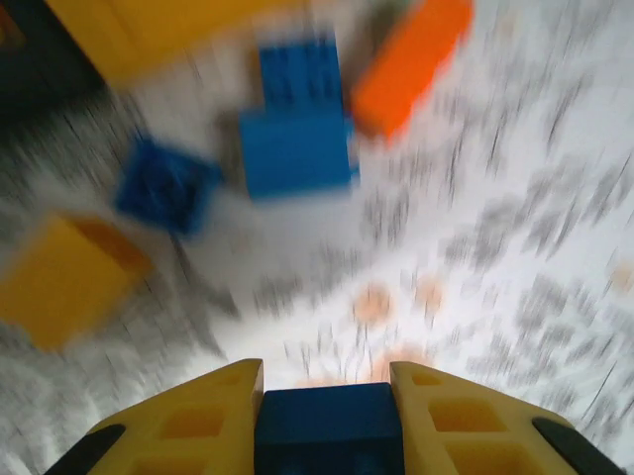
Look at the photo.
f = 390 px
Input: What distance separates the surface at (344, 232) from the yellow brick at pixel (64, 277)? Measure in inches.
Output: 4.4
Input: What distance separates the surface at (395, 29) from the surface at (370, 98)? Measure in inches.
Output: 2.2
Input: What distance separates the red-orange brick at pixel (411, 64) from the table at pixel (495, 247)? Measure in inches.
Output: 3.7
